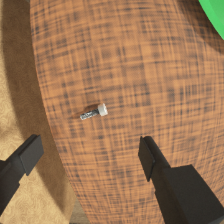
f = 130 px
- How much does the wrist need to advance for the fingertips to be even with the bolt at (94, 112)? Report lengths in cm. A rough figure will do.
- 7 cm.
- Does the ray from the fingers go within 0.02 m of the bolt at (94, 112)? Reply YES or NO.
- YES
